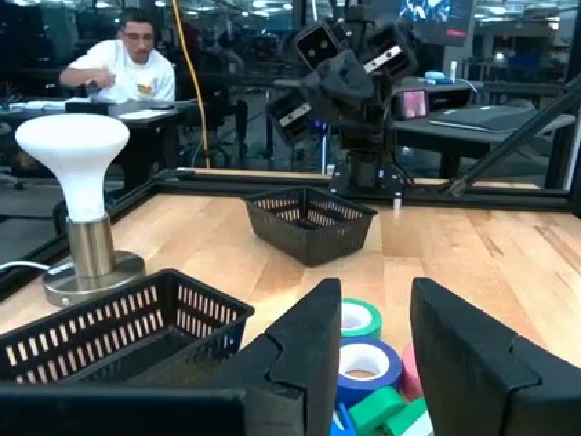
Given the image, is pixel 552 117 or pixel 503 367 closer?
pixel 503 367

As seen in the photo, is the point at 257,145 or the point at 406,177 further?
the point at 257,145

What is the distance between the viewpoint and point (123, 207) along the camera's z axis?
72.2 centimetres

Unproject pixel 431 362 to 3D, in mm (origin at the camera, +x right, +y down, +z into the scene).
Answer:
(28, 28, 85)

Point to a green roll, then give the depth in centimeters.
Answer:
[362, 318], 39.1 centimeters

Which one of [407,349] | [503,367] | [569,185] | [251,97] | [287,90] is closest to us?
[503,367]

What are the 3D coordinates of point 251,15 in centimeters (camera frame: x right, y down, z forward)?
(-28.0, -150.6, 336.6)

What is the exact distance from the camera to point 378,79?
20.89 inches

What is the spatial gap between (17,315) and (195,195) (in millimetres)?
399

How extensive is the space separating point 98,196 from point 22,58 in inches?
145.43

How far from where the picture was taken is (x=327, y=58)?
0.54 m

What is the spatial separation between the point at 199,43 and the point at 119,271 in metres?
3.29

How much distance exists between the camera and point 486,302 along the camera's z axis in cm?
45.5

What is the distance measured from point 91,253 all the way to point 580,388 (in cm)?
48.5

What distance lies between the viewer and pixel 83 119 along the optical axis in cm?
44.5

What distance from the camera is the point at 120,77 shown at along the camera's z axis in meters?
2.25

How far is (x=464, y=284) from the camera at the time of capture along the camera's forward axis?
494 millimetres

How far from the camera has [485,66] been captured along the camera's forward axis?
3.35m
